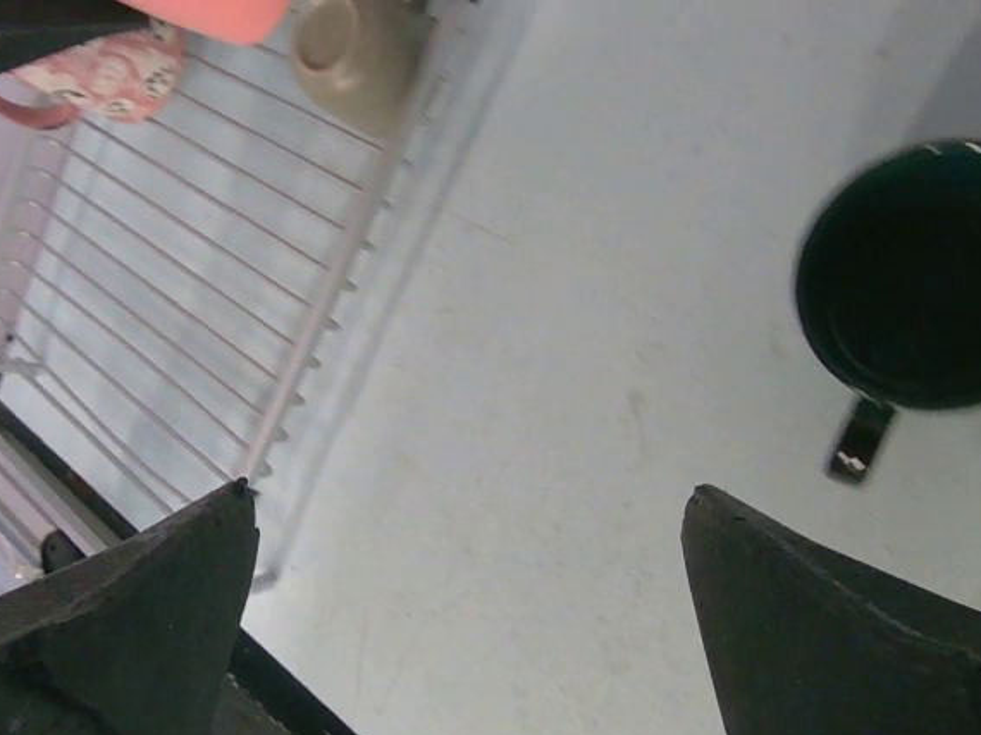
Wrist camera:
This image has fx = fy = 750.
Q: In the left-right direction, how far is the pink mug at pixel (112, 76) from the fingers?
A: 21.1 cm left.
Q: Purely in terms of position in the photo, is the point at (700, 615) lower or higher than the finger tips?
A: Lower.
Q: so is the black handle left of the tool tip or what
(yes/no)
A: No.
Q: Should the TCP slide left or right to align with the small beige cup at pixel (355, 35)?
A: Left.
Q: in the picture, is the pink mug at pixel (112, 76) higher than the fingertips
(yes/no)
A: Yes.
